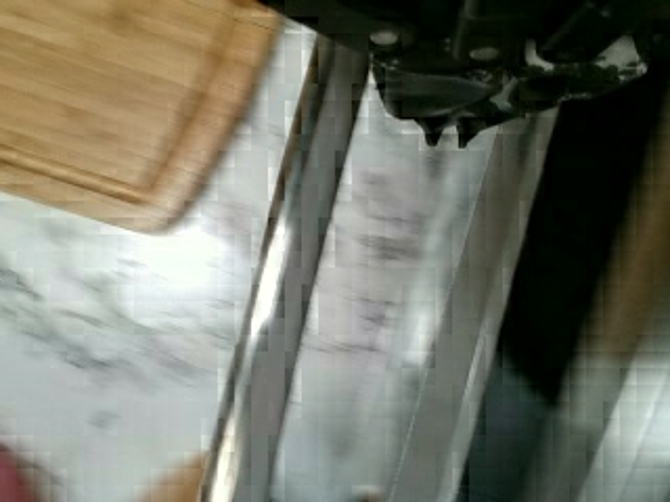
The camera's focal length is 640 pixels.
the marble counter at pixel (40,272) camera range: 14 in
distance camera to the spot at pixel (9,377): 14 in
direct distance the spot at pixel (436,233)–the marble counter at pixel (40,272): 9 in
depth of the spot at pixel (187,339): 14 in
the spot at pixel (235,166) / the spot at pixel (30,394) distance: 7 in
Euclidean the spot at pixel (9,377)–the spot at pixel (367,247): 8 in
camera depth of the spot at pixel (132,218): 14 in
